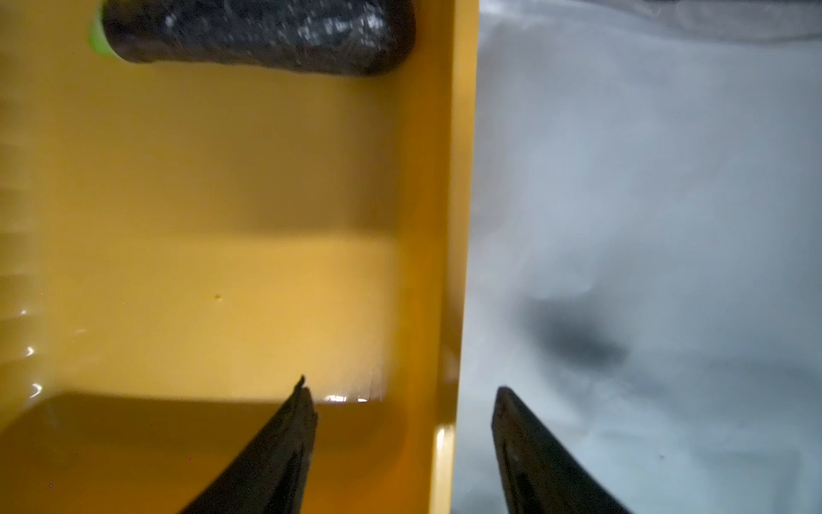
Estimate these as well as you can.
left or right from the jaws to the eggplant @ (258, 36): Left
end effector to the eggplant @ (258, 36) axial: 0.081 metres
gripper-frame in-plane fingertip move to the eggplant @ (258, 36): 0.061 metres to the left / 0.106 metres up
